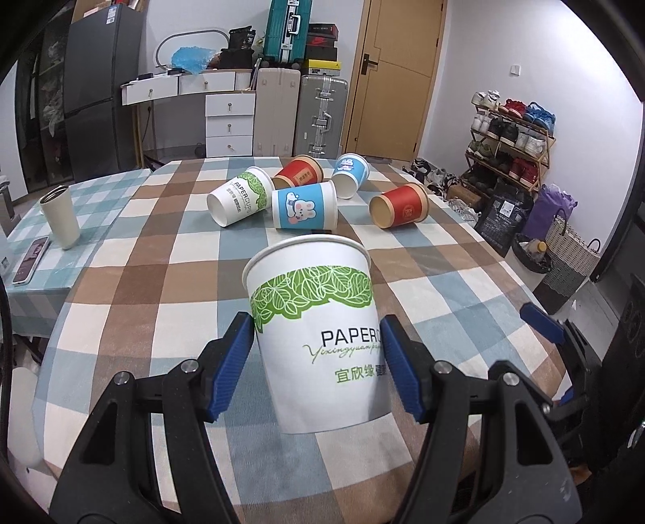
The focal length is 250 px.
sensor-to-surface at [437, 294] distance (m): 0.289
the surface at [494, 123] camera range (m): 1.271
distance the surface at [437, 294] to the surface at [494, 123] (m): 1.806
measured depth of the surface at [497, 263] (m): 0.371
closest between the surface at [291, 92] and the surface at [119, 342]: surface at [119, 342]
distance from camera to the surface at [259, 210] (m): 0.364
the surface at [188, 61] range from camera (m): 1.118
